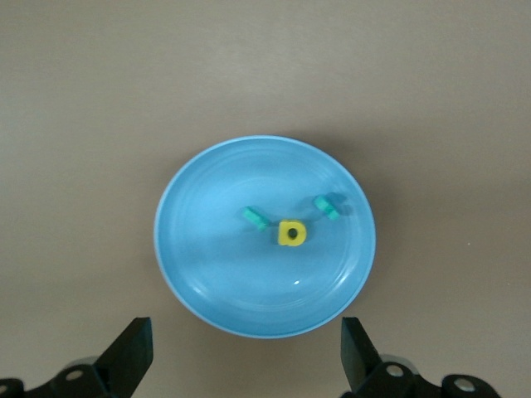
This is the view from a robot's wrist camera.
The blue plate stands 0.023 m high.
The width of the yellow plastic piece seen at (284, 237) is 0.025 m.
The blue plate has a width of 0.194 m.
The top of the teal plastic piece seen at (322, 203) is 0.018 m above the work surface.
